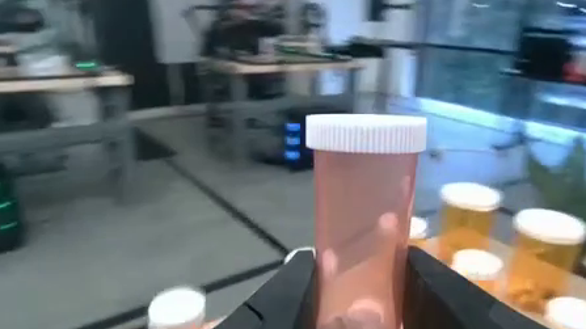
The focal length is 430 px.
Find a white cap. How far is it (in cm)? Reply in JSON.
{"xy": [338, 133], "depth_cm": 8.0}
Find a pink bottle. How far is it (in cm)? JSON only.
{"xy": [367, 146], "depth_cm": 7.9}
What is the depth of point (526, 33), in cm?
425.8
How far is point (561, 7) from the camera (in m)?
4.039
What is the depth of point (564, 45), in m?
4.037
